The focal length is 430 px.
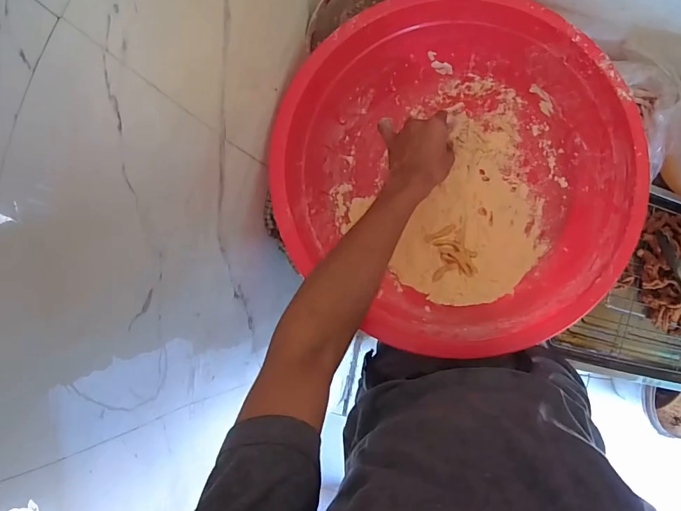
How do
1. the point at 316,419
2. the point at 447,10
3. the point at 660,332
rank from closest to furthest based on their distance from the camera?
the point at 316,419
the point at 447,10
the point at 660,332

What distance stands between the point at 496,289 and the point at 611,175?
0.699 feet

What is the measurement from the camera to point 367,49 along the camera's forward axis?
0.50m

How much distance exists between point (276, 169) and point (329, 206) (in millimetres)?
109

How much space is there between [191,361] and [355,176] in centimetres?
34.1

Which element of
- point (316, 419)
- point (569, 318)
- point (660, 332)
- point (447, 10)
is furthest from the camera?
point (660, 332)

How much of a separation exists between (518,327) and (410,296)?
0.16m

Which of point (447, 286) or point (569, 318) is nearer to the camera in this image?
point (569, 318)

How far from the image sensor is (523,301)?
19.44 inches

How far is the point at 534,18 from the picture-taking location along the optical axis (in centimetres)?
42.2

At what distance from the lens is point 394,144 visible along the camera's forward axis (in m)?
0.51

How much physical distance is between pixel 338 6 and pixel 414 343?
17.17 inches

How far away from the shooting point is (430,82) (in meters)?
0.59

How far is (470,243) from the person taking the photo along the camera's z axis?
0.57 m

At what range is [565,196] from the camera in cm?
53.8

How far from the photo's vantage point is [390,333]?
18.48 inches

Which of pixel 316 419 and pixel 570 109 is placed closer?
pixel 316 419

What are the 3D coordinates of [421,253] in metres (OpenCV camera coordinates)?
(0.111, -0.002, 0.586)

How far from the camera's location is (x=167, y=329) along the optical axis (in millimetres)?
397

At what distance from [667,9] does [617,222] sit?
0.29m

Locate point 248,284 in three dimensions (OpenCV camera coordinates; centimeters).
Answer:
(-12.0, 3.8, 54.8)

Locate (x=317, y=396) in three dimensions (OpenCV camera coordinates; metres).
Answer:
(-0.020, 0.108, 0.321)

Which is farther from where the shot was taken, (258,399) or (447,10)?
(447,10)
